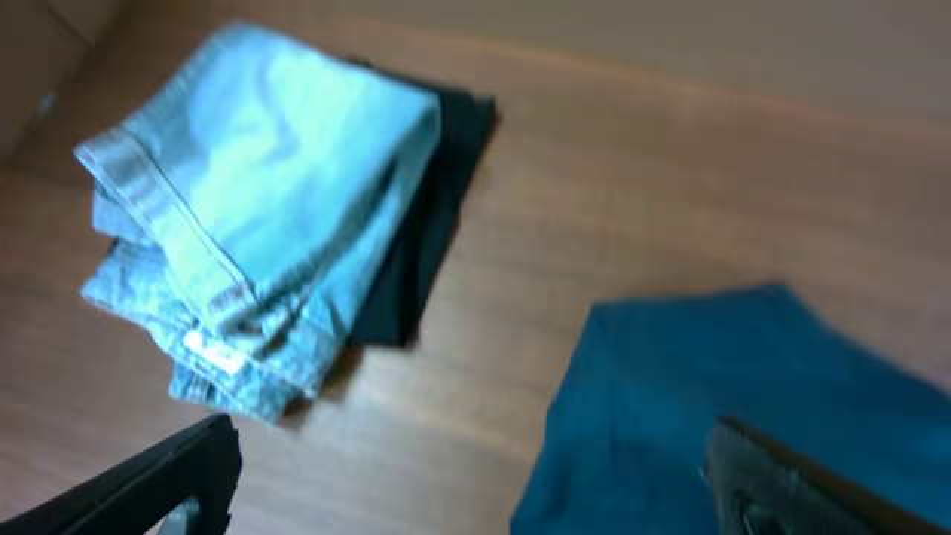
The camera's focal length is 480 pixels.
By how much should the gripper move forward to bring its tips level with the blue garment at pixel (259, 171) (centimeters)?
~30.4 cm
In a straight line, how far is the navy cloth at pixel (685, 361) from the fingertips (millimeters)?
~303 mm
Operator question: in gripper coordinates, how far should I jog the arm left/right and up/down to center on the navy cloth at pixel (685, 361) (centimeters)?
right by 15.4 cm / down by 14.5 cm
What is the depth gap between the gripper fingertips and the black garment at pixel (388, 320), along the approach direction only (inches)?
~9.6 in
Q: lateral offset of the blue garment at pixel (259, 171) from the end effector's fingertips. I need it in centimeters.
left by 17.2 cm
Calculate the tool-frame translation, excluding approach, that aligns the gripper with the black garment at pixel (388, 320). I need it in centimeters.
left by 6.7 cm / down by 12.6 cm
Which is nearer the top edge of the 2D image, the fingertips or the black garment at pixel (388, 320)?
the black garment at pixel (388, 320)
